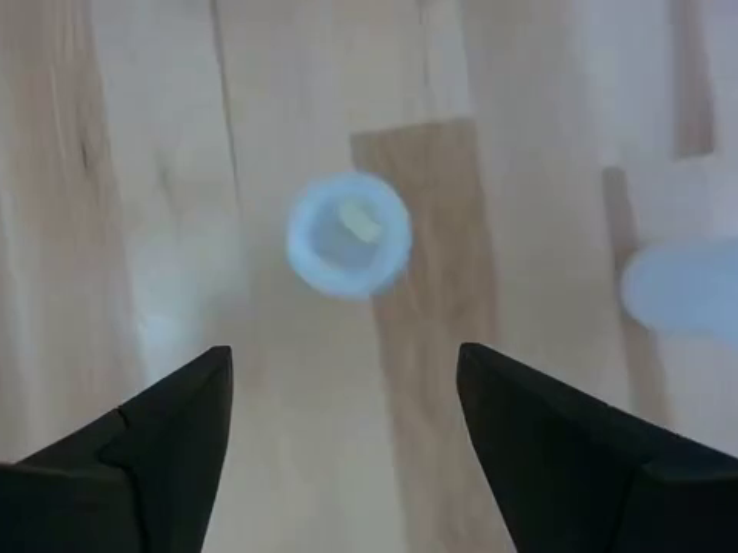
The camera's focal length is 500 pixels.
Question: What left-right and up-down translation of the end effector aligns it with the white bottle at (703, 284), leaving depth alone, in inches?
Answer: right: 4 inches, up: 0 inches

